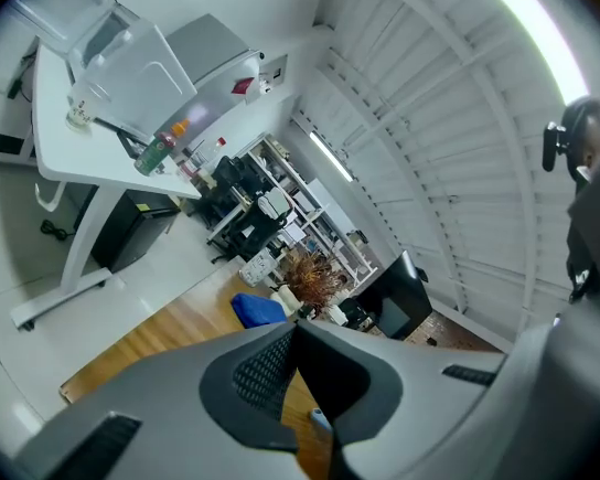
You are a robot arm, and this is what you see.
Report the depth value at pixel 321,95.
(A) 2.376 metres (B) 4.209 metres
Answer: (A)
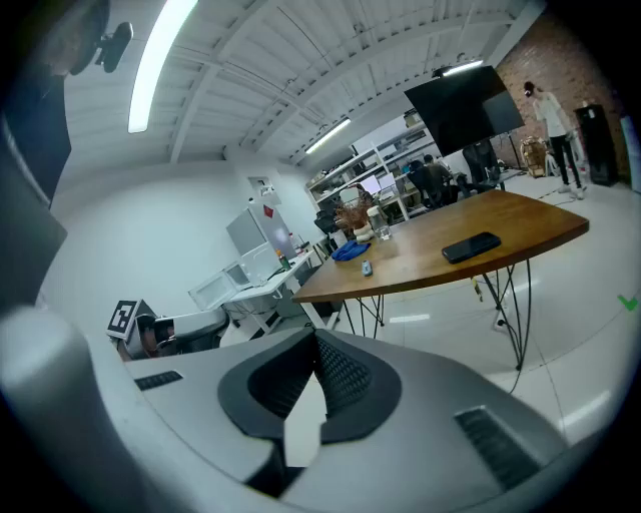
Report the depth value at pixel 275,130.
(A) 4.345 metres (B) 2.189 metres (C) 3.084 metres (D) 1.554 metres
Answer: (B)
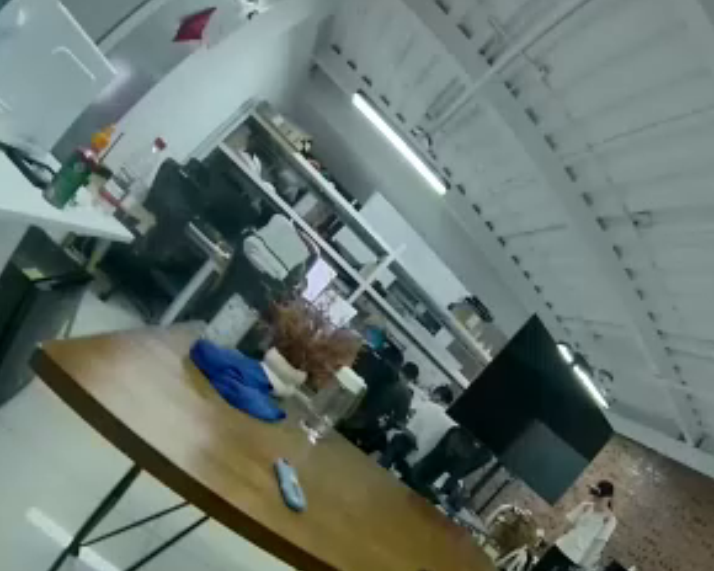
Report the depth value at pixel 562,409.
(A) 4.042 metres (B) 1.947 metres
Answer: (B)
